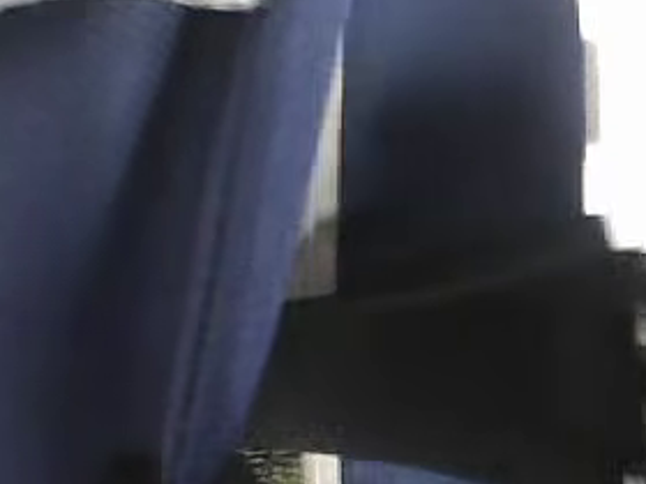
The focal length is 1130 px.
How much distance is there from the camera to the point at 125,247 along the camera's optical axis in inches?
4.91

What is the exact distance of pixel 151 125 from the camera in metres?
0.124

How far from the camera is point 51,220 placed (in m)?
0.126

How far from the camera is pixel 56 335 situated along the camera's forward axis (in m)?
0.127

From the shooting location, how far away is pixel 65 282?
127 mm

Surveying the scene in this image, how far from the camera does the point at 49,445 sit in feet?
0.418

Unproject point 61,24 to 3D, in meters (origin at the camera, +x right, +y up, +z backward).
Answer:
(-0.029, 0.024, -0.123)

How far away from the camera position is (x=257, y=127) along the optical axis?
11.2 centimetres

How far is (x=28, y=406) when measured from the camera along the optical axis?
12.7 cm

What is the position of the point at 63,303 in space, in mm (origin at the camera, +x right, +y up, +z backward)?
(-29, -7, -127)

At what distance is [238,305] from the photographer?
0.364ft

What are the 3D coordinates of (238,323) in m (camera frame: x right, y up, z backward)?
(-0.008, -0.008, -0.111)
